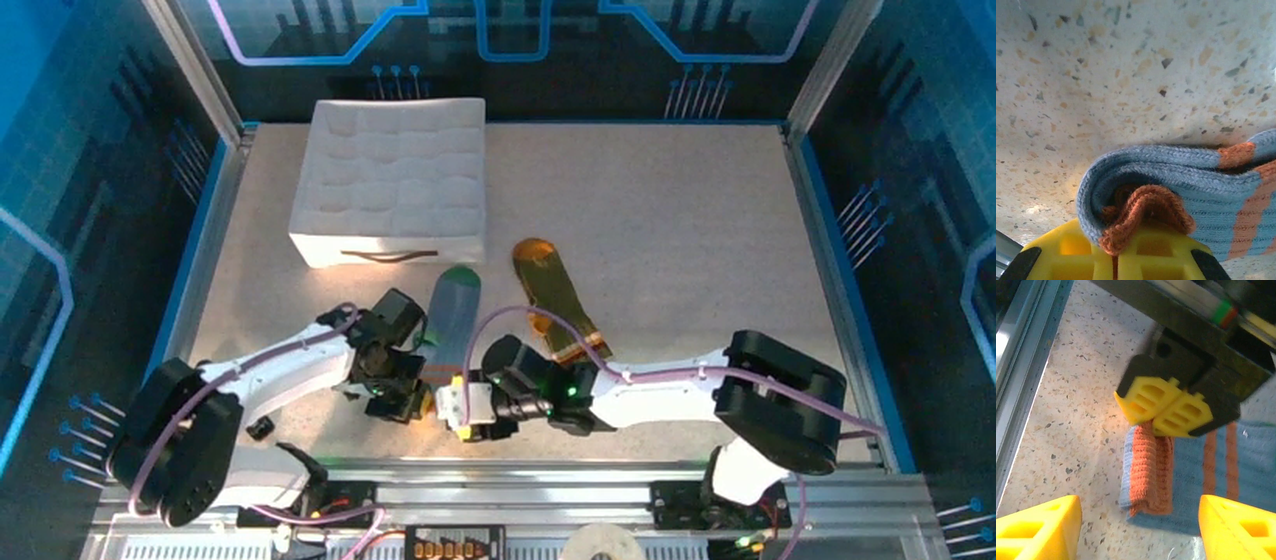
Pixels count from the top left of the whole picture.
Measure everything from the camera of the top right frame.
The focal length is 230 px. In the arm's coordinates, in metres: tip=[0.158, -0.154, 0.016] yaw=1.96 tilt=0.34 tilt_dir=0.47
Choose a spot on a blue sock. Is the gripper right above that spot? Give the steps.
Blue sock: pixel (1206, 186)
Where the gripper would land: (1114, 200)
Offset right in the picture ≈ 0.029 m
Offset up in the picture ≈ 0.028 m
Picture right, in the arm's axes = (cos(yaw), sin(yaw)) = (cos(1.96), sin(1.96)) = (-0.379, 0.925)
Picture up, in the arm's axes = (-sin(yaw), cos(yaw)) = (-0.925, -0.379)
Move = offset right · picture right + offset up · picture up = 0.029 · (-0.379, 0.925) + 0.028 · (-0.925, -0.379) = (-0.037, 0.016) m
Goal = tip + move = (0.158, -0.154) + (-0.037, 0.016) = (0.121, -0.138) m
Length of the move = √((-0.037)² + 0.016²) = 0.040 m
Lined up (within 0.02 m)? 0.040 ≥ 0.02, so no
